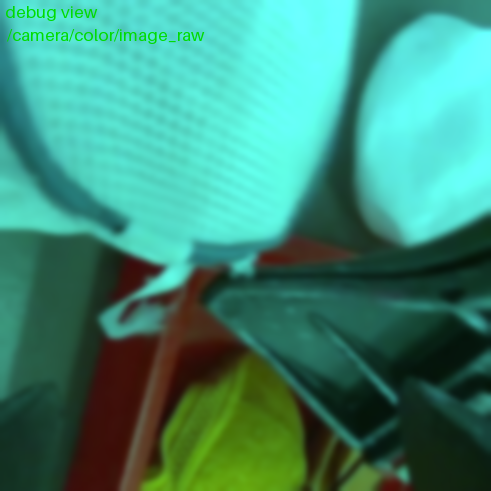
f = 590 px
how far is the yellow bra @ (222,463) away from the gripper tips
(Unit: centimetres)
~22.2 centimeters.
